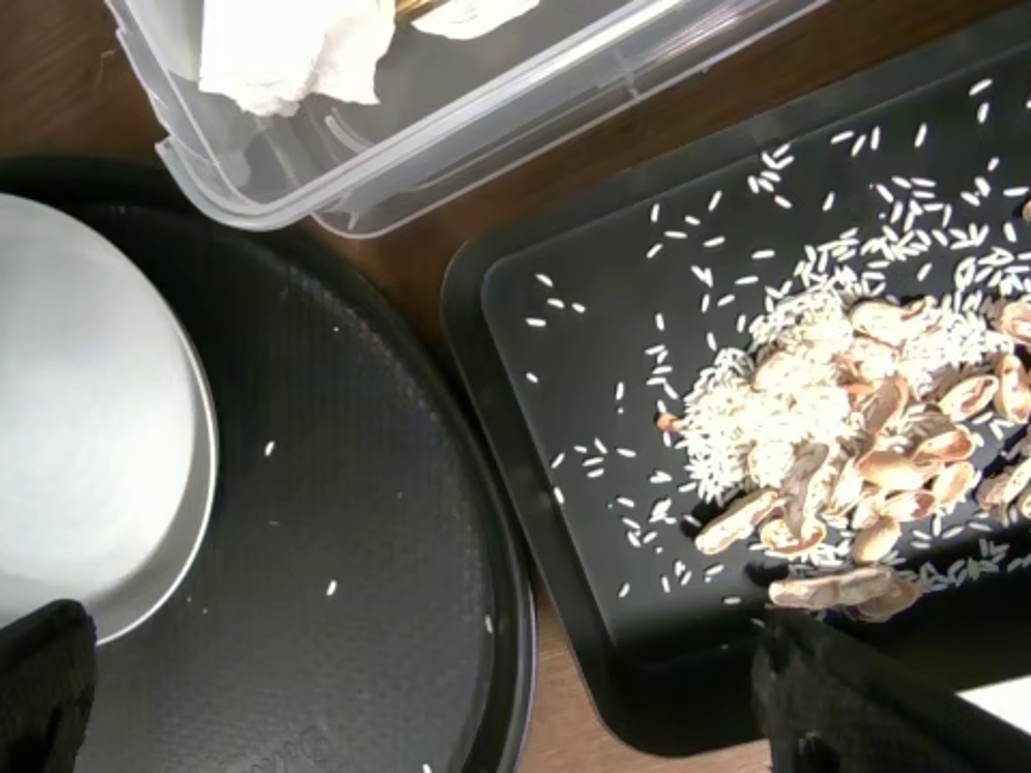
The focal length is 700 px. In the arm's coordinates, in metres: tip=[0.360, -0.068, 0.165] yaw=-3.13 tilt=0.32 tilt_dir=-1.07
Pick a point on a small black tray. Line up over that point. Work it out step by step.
Small black tray: pixel (664, 643)
Going straight down, the gripper lands at: (493, 416)
Gap right in the image ≈ 0.067 m
Gap up in the image ≈ -0.087 m
Image right, in the arm's axes = (cos(yaw), sin(yaw)) = (cos(-3.13), sin(-3.13)) = (-1.000, -0.012)
Image up, in the arm's axes = (-sin(yaw), cos(yaw)) = (0.012, -1.000)
Move = gap right · image right + gap up · image up = 0.067 · (-1.000, -0.012) + (-0.087) · (0.012, -1.000) = (-0.068, 0.086) m
Target = tip + move = (0.360, -0.068) + (-0.068, 0.086) = (0.292, 0.018) m
Distance to move = √((-0.068)² + 0.086²) = 0.110 m
Lined up before the move (within 0.02 m)? 0.110 ≥ 0.02, so no
